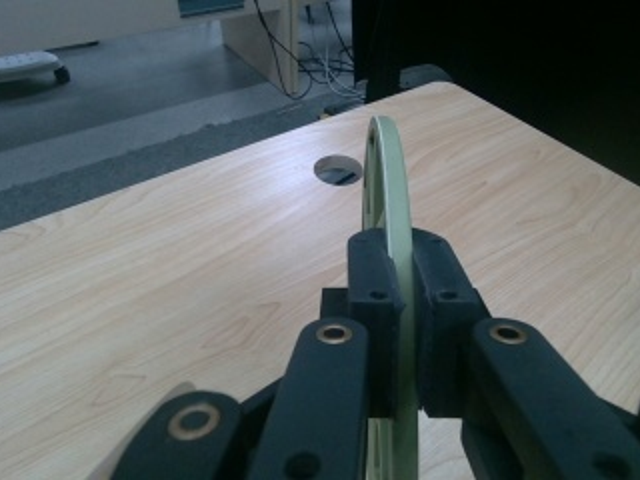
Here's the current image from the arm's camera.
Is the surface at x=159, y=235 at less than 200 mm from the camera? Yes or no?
no
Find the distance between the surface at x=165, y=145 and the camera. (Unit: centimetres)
~142.5 cm
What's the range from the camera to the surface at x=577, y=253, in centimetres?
~36.2 cm
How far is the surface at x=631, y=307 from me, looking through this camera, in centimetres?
~32.3 cm
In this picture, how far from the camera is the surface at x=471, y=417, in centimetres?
~7.6 cm
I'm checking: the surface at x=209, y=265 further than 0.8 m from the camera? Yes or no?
no
